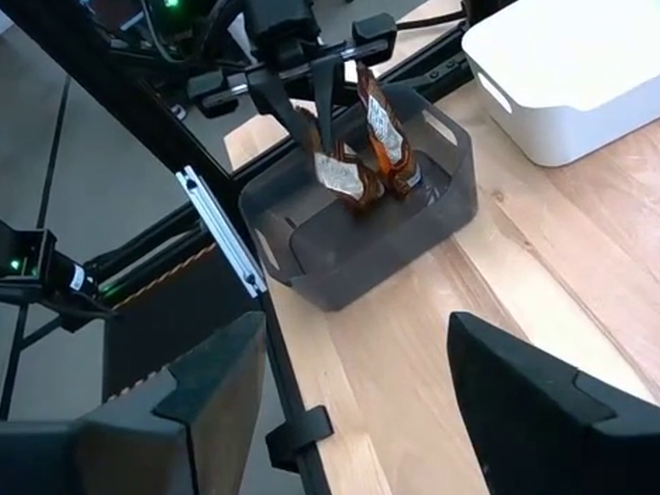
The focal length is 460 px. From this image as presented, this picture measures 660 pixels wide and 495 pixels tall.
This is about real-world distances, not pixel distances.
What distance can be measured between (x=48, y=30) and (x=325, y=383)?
36.0 cm

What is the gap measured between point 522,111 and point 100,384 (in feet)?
5.969

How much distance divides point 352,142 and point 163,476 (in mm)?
409

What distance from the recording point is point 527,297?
1.171ft

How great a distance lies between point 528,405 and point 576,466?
0.038ft

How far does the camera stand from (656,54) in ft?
1.142

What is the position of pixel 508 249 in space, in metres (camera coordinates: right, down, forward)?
(0.148, 0.002, 0.384)

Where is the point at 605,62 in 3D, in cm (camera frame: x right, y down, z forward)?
(21.3, -14.3, 35.8)

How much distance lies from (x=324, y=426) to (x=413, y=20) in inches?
20.06

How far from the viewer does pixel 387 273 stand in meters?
0.413

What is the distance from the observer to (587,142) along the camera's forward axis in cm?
38.4

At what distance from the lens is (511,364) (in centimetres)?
7.8

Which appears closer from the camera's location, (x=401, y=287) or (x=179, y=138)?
(x=401, y=287)

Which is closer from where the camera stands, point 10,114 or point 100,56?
point 100,56

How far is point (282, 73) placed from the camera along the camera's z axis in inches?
14.79

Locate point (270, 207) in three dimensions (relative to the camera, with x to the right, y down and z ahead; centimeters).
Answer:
(-6.3, -4.2, 47.6)

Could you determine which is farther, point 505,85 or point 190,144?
point 190,144

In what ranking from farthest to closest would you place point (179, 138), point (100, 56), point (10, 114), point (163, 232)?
point (10, 114) → point (163, 232) → point (179, 138) → point (100, 56)

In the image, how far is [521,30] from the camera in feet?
1.327

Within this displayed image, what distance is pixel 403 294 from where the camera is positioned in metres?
0.405

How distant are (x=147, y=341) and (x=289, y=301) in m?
1.473

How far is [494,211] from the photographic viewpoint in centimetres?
41.0

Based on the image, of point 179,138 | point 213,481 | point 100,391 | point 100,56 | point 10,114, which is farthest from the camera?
point 10,114
